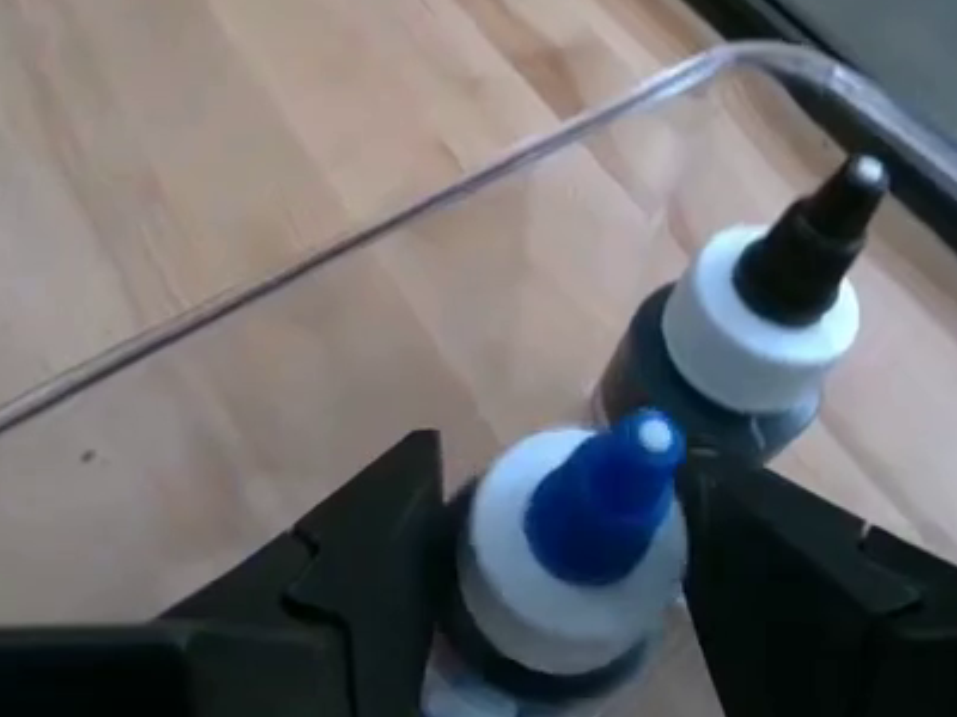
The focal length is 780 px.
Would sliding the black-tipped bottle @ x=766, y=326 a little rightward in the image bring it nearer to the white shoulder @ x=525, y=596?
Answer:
no
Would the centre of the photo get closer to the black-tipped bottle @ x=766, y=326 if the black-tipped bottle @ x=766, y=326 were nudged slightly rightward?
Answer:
no
